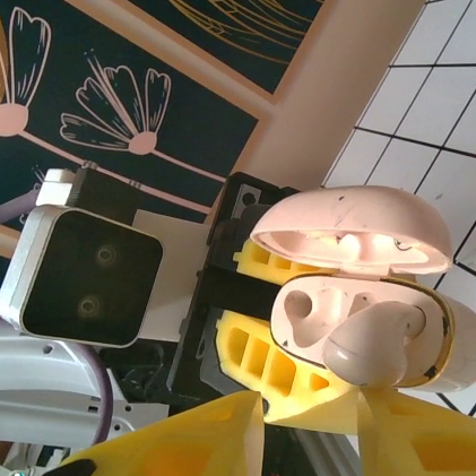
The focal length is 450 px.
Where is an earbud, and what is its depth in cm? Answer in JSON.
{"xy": [373, 344], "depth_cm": 8.7}
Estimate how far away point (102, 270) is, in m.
0.146
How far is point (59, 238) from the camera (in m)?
0.136
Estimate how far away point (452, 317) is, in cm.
9.1
